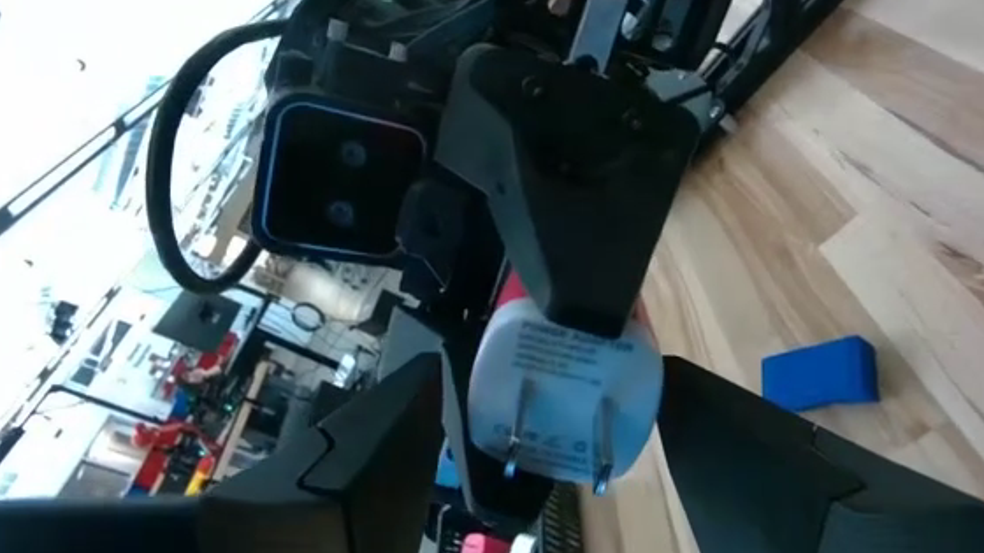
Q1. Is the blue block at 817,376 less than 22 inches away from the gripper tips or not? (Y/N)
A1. Y.

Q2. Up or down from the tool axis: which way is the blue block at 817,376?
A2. Down.

